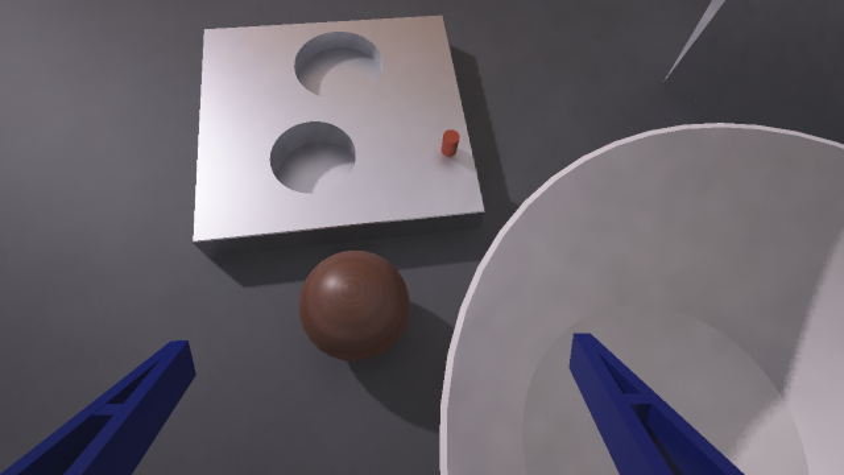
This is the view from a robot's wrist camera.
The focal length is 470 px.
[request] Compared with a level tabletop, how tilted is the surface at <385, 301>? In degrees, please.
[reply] 38°
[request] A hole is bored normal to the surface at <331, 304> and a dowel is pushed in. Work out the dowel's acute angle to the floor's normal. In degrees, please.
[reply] 23°
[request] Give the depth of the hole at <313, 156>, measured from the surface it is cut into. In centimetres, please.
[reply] 1.6 cm
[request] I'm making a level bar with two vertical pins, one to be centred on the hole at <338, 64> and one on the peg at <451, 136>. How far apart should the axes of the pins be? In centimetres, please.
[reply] 7.4 cm
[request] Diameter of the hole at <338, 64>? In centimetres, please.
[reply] 4.4 cm
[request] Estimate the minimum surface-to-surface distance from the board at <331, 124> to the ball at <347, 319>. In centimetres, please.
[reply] 1.5 cm
